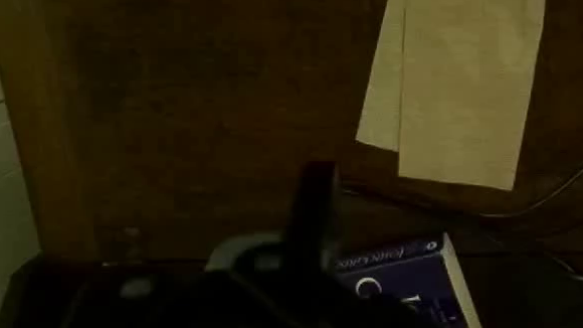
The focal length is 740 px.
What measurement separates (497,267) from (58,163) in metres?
0.39

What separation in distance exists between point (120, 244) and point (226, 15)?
0.24m

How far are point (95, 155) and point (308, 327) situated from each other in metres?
0.60

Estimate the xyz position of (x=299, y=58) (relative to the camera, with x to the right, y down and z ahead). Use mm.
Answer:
(6, -81, 568)

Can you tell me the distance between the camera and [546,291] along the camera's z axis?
55.9 cm

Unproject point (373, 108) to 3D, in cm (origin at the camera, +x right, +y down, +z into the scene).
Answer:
(6.3, -4.3, 56.0)

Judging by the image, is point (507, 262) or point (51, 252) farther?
point (51, 252)

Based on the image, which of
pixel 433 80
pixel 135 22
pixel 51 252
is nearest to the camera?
pixel 433 80

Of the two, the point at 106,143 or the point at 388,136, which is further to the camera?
the point at 106,143

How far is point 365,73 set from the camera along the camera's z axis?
1.814 feet

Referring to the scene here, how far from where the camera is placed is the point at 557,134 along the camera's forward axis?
517mm

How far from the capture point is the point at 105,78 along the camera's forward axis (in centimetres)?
63.7

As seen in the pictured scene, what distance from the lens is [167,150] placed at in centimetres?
64.1

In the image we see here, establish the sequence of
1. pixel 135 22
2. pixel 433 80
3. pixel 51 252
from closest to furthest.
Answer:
pixel 433 80 < pixel 135 22 < pixel 51 252

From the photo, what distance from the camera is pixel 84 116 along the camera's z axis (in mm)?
658

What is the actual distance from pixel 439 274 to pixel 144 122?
0.27 m

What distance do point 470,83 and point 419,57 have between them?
0.04 metres

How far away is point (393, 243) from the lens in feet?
1.94

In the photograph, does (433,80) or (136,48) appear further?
(136,48)

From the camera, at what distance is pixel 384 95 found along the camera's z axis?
55.3cm

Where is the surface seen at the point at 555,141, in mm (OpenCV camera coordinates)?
(192, -16, 519)

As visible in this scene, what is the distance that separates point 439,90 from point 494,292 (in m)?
0.17

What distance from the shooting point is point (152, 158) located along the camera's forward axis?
649 millimetres
